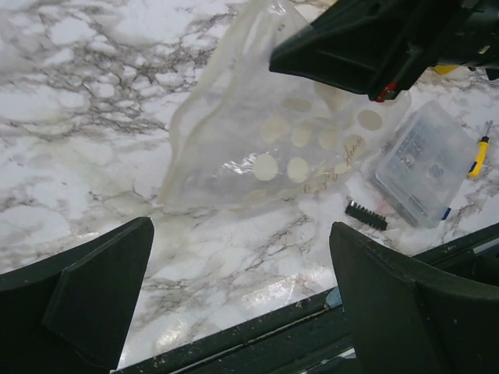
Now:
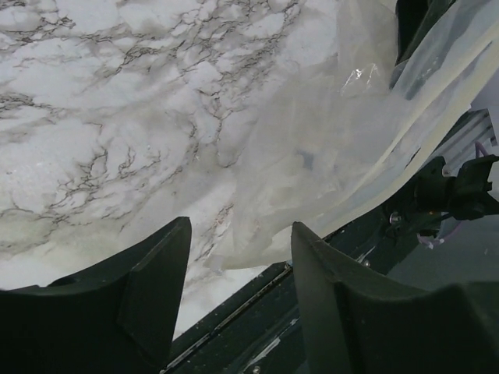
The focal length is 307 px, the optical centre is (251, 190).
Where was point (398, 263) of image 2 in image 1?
hidden
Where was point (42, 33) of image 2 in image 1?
[182, 89]
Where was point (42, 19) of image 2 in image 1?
[185, 81]
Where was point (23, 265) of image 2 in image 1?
hidden
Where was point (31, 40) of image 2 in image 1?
[175, 92]
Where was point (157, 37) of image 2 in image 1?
[253, 101]
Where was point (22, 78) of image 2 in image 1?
[163, 113]
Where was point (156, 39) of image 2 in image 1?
[252, 101]
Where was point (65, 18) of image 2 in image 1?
[198, 82]
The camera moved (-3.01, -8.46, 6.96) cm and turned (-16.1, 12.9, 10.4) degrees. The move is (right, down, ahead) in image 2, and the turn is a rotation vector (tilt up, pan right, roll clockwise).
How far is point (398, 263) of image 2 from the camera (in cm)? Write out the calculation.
Same point in image 1: hidden, so can't triangulate
Depth by eye ≈ 54.1 cm
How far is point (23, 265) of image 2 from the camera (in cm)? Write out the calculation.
Same point in image 1: hidden, so can't triangulate
Depth by eye ≈ 28.5 cm
